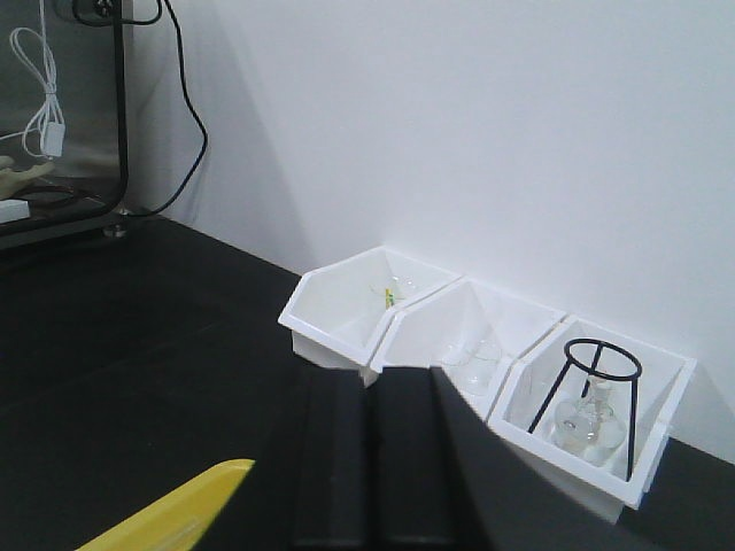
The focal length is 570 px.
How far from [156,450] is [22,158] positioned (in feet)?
2.13

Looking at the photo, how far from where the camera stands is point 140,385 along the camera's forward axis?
0.71 meters

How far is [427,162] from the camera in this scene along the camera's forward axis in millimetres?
841

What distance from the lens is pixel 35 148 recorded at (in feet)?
3.26

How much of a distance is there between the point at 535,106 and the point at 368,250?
0.36m

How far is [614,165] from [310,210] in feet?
1.68

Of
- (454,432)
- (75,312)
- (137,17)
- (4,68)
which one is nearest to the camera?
(454,432)

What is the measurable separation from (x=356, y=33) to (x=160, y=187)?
24.58 inches

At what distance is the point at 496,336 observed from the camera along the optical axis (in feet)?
2.70

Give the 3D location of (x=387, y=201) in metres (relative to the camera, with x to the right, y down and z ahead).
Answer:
(0.032, -0.088, 0.902)

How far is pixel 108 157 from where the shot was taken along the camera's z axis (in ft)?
3.52

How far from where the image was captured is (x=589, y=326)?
0.74 metres

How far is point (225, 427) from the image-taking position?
0.65m

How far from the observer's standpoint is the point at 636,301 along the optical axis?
0.71 m

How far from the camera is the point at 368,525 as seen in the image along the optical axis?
0.239ft

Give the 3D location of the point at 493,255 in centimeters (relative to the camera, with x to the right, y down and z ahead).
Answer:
(18.0, -0.2, 81.3)

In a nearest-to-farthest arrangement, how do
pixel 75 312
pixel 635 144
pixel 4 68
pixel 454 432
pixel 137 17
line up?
pixel 454 432, pixel 635 144, pixel 75 312, pixel 4 68, pixel 137 17

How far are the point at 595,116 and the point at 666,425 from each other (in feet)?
1.18

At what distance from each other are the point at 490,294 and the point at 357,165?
0.979 ft

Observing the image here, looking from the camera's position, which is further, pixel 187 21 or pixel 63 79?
pixel 187 21

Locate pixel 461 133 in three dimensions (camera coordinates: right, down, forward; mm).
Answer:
(132, -173, 798)

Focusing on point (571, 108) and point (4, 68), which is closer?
point (571, 108)

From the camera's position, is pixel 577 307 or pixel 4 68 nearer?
pixel 577 307
